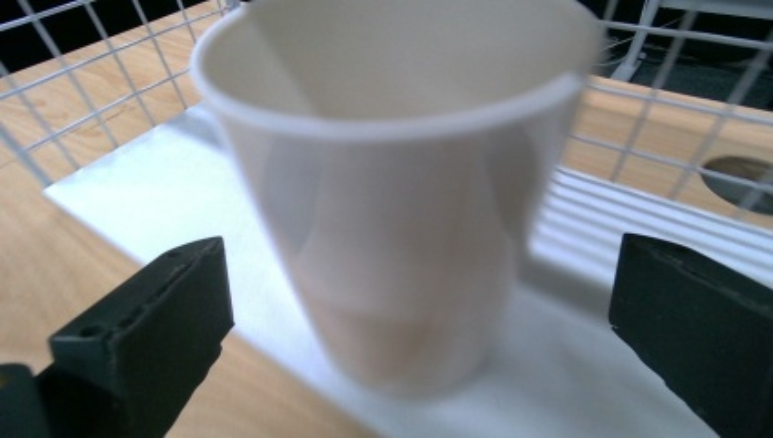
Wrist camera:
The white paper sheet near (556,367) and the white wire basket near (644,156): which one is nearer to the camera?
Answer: The white paper sheet, I think.
